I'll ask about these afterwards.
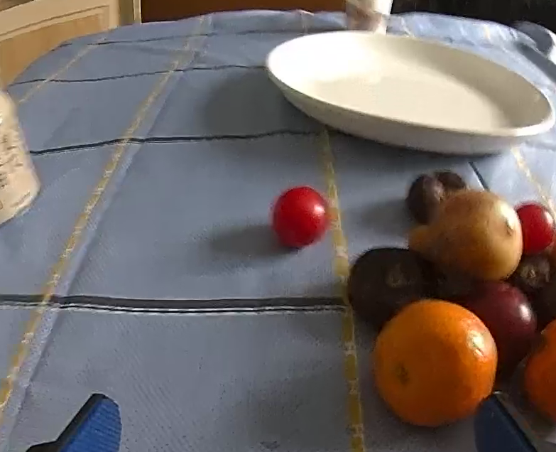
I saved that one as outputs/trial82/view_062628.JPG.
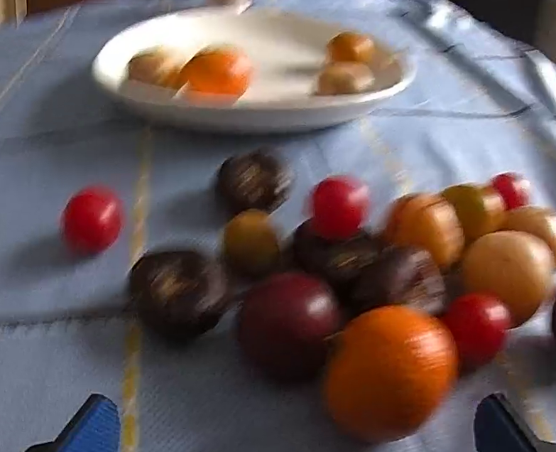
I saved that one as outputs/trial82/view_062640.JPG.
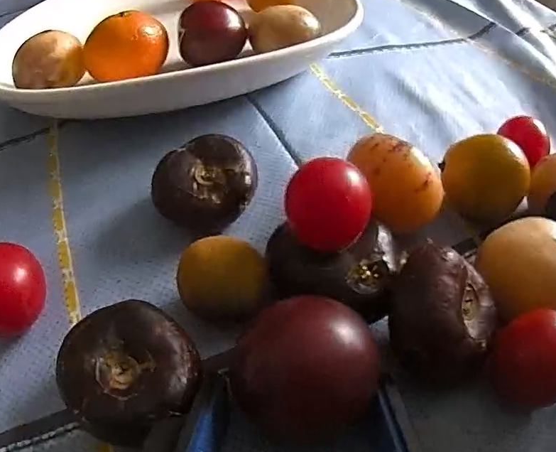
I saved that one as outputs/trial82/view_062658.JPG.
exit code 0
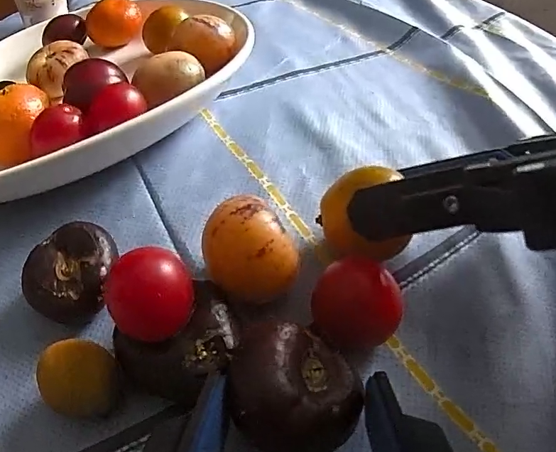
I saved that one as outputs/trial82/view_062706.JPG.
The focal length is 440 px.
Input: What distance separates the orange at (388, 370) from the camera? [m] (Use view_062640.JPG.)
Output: 0.122 meters
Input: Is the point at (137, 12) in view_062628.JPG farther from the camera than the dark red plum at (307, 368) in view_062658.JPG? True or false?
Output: true
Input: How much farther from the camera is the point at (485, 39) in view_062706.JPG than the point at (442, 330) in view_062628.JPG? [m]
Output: 0.205 meters
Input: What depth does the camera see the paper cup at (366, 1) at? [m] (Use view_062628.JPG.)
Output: 0.529 meters
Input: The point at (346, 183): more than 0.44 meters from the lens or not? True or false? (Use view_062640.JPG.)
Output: false
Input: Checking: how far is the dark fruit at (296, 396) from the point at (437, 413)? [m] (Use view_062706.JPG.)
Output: 0.055 meters
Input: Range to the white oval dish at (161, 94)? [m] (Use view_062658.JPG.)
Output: 0.186 meters
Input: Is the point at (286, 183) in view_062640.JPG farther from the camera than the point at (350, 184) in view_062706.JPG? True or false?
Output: true
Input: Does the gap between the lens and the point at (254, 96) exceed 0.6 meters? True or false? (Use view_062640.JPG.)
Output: false
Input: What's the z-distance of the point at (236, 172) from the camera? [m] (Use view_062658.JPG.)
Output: 0.162 meters
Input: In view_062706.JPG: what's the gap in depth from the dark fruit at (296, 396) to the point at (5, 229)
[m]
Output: 0.086 meters
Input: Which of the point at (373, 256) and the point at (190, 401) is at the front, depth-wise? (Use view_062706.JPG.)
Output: the point at (190, 401)
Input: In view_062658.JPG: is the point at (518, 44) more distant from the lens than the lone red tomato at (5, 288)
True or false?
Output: true
